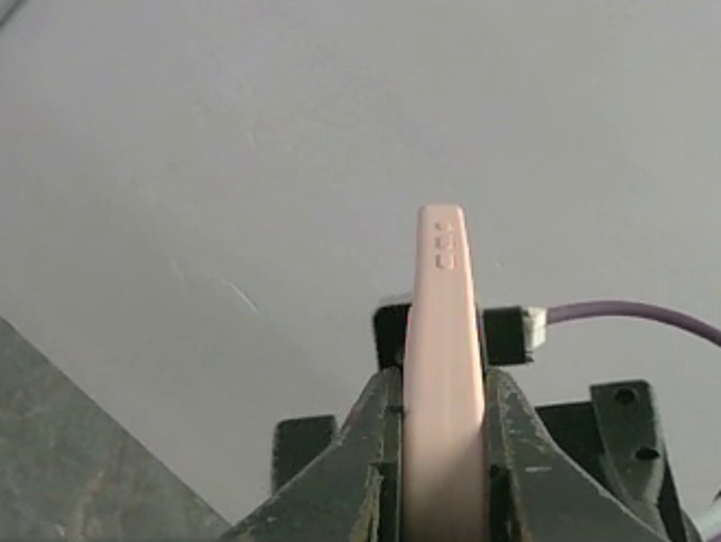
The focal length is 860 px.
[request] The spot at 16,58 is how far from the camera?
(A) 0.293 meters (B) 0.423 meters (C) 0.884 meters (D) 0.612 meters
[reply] (C) 0.884 meters
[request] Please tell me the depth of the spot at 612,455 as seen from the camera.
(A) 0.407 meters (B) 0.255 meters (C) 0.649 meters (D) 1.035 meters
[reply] (B) 0.255 meters
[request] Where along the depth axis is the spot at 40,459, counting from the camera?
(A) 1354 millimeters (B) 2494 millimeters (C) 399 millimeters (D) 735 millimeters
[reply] (D) 735 millimeters
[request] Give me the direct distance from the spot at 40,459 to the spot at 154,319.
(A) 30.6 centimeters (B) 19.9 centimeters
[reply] (B) 19.9 centimeters
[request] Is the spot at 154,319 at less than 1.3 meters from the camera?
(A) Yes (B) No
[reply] (A) Yes
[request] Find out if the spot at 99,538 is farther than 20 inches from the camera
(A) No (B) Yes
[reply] (B) Yes
